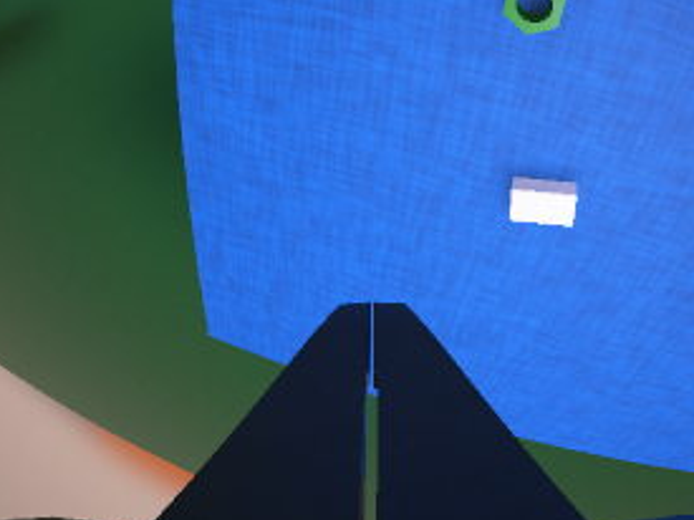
depth reading for the block @ (x=543, y=200):
34.8 centimeters
depth reading for the spot at pixel (x=104, y=185):
203.2 centimeters
depth reading for the nut @ (x=526, y=16):
27.4 centimeters
depth reading for the spot at pixel (x=455, y=225):
41.0 centimeters
depth reading for the spot at pixel (x=170, y=56):
149.4 centimeters
